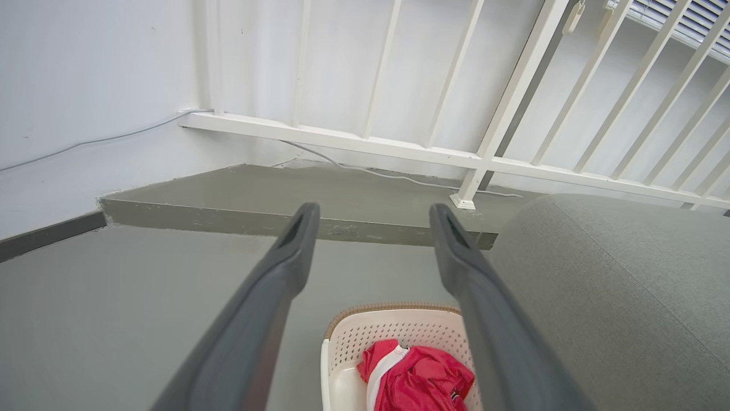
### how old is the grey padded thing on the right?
can't tell from the photo

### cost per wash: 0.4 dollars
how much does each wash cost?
each wash costs 0.4 dollars.

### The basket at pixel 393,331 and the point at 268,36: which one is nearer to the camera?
The basket at pixel 393,331

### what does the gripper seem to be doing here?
it looks like it's handling laundry, either reaching for the red cloth in the basket or having just dropped it in.

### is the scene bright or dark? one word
bright

